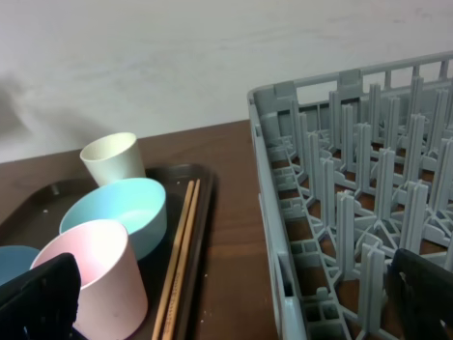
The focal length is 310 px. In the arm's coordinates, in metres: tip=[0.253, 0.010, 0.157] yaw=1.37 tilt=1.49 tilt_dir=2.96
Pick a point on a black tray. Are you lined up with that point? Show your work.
Black tray: pixel (30, 228)
Going straight down, the gripper lands: below the picture
Offset right in the picture ≈ -0.318 m
Offset up in the picture ≈ 0.267 m
Picture right, in the arm's axes = (cos(yaw), sin(yaw)) = (cos(1.37), sin(1.37)) = (0.199, 0.980)
Picture up, in the arm's axes = (-sin(yaw), cos(yaw)) = (-0.980, 0.199)
Move = offset right × picture right + offset up × picture up = -0.318 × (0.199, 0.980) + 0.267 × (-0.980, 0.199) = (-0.325, -0.259) m
Target = tip + move = (0.253, 0.010) + (-0.325, -0.259) = (-0.072, -0.249) m
Length of the move = √((-0.325)² + (-0.259)²) = 0.416 m
Lined up (within 0.02 m)? 0.416 ≥ 0.02, so no
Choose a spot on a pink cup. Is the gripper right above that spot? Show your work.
Pink cup: pixel (111, 311)
Going straight down, the gripper lands: below the picture
Offset right in the picture ≈ -0.111 m
Offset up in the picture ≈ 0.080 m
Picture right, in the arm's axes = (cos(yaw), sin(yaw)) = (cos(1.37), sin(1.37)) = (0.199, 0.980)
Picture up, in the arm's axes = (-sin(yaw), cos(yaw)) = (-0.980, 0.199)
Move = offset right × picture right + offset up × picture up = -0.111 × (0.199, 0.980) + 0.080 × (-0.980, 0.199) = (-0.100, -0.093) m
Target = tip + move = (0.253, 0.010) + (-0.100, -0.093) = (0.153, -0.083) m
Length of the move = √((-0.100)² + (-0.093)²) = 0.137 m
Lined up (within 0.02 m)? 0.137 ≥ 0.02, so no
